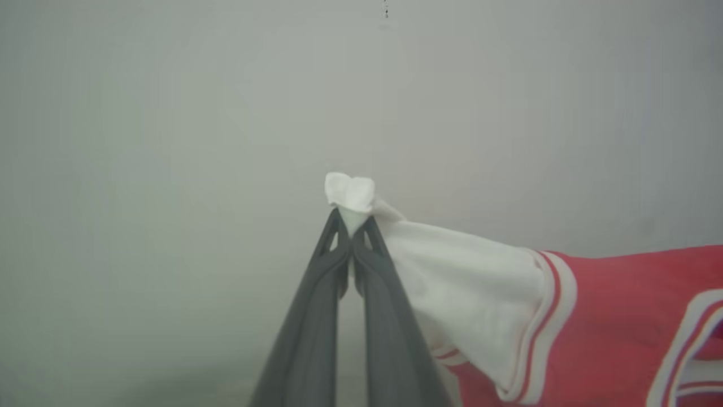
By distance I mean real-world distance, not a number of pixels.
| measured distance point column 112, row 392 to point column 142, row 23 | 62.9 cm |
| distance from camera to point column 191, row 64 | 38.0 cm |
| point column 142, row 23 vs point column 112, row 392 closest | Point column 142, row 23 |
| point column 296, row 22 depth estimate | 39.0 cm |
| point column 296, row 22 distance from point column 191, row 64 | 15.8 cm |
